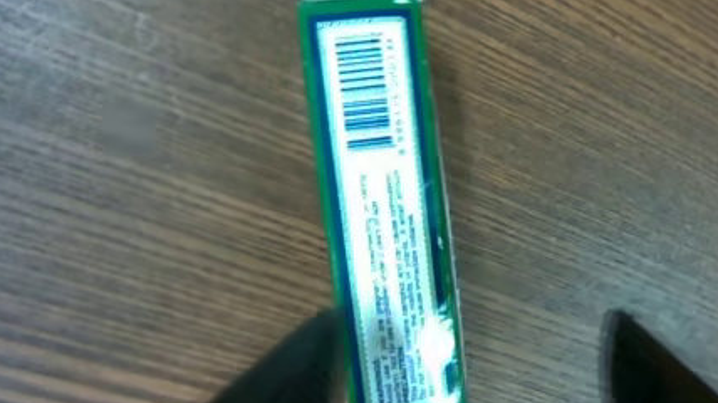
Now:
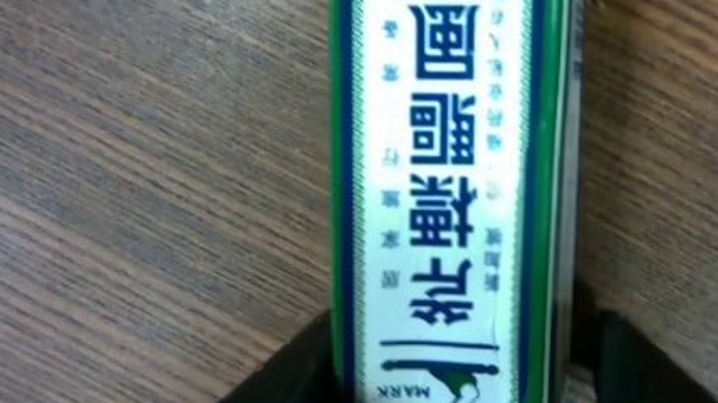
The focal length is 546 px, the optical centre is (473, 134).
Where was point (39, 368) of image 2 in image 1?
[260, 321]
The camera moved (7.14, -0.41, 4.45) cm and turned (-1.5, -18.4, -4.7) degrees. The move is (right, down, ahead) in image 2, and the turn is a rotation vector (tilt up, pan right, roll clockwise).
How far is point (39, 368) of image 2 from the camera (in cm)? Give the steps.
Match in image 1: (260, 321)
Lens distortion: small
With the camera's turn undone = (260, 321) rotated by (1.5, 18.4, 4.7) degrees = (433, 283)
Shift in x = 433 − 39 = 394 px
Pixels from centre = 433 − 473 = -40 px
Depth = (focal length × move right − pixels from centre × move ahead) ÷ shift = (546 × 7.14 − (-40) × 4.45) ÷ 394 = (3898.44 − (-178)) ÷ 394 = 4076.44 ÷ 394 = 10.3 cm
